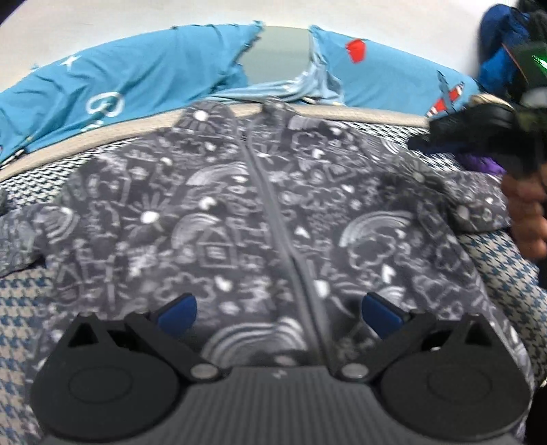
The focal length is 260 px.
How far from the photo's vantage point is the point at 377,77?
43.2 cm

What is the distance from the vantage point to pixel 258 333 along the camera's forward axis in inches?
5.71

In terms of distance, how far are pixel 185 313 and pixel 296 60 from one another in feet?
1.468

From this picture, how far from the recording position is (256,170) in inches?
10.11

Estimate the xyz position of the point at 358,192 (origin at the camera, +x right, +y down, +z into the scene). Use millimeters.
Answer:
(82, -44, 253)

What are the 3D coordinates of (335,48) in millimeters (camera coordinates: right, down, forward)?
(107, -354, 382)

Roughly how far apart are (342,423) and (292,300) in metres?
0.118

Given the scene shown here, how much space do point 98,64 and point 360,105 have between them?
0.504 meters

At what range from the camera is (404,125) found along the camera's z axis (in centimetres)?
46.6

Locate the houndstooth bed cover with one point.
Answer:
(21, 308)

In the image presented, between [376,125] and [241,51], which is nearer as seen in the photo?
[241,51]

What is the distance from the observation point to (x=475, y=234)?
0.781ft

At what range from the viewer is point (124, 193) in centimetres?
19.8

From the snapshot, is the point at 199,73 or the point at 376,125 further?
the point at 376,125

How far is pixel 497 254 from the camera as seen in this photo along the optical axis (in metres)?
0.216

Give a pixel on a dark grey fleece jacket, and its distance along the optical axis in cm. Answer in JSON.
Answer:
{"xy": [239, 212], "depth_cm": 21.8}

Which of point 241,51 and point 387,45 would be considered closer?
point 241,51

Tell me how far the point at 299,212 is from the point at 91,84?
41.7cm

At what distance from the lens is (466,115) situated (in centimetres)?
13.2
